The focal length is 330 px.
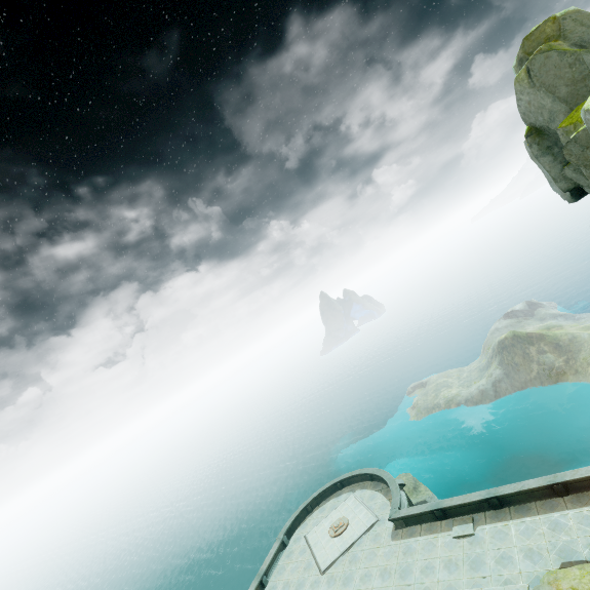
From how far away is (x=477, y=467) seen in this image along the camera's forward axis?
146 ft

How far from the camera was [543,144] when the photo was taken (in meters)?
12.3

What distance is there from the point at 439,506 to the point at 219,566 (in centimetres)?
7130

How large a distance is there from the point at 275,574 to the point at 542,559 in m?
20.4

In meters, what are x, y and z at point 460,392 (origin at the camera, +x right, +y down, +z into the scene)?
(29.10, 17.16, 56.90)

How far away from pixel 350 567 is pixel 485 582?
968 cm

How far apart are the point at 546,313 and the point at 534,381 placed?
2096 cm

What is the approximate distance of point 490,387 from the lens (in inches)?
2037

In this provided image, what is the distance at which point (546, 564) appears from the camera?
15.7 metres

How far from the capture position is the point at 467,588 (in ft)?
55.5

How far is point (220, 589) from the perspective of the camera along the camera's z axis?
5940cm

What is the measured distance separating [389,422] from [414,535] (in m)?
45.9

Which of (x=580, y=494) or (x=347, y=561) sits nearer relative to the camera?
(x=580, y=494)

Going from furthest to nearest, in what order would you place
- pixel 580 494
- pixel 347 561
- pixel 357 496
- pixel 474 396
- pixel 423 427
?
pixel 423 427 > pixel 474 396 > pixel 357 496 > pixel 347 561 > pixel 580 494

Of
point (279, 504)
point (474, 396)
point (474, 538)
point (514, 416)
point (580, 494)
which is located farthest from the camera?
point (279, 504)

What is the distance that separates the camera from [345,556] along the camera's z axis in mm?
24182

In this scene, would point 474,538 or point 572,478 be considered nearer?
point 572,478

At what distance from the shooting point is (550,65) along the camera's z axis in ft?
35.7

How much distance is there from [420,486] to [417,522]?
17.4 meters

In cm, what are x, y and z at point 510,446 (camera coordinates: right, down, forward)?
(2985, 2102, 4462)

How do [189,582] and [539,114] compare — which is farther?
[189,582]

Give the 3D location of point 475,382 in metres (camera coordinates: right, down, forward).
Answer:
(32.01, 15.46, 57.22)

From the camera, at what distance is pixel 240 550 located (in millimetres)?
69694
